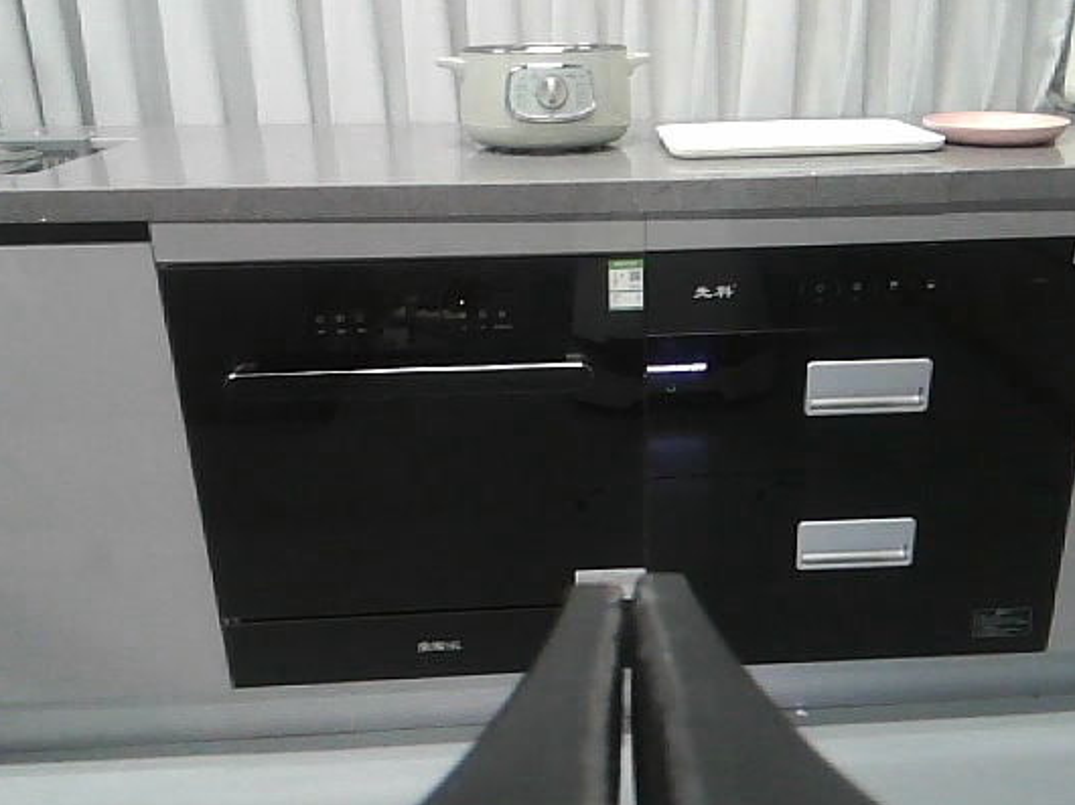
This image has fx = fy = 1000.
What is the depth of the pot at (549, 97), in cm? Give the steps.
True size ≈ 23.8 cm
Opposite edges: (459, 97), (629, 97)
Size in pixels = 629 − 459 = 170 px
Depth = focal length × true size ÷ size in pixels = 1000 × 23.8 ÷ 170 = 140.0 cm
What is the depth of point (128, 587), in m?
1.353
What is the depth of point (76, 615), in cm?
136.5
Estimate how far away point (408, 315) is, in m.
1.247
